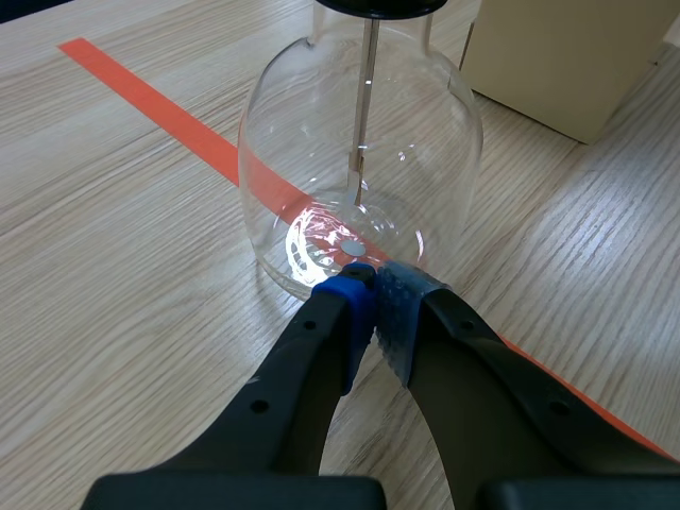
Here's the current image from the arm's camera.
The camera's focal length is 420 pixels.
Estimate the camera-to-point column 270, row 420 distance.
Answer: Close to 6.3 centimeters.
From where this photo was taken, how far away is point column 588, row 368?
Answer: Roughly 17.5 centimeters.
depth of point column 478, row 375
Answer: Its depth is about 7.9 centimeters.
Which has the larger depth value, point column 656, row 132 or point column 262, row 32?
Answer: Point column 262, row 32 is more distant.
